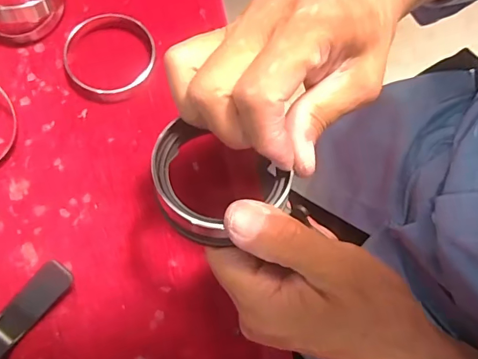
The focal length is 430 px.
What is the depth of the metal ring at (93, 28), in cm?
34.2
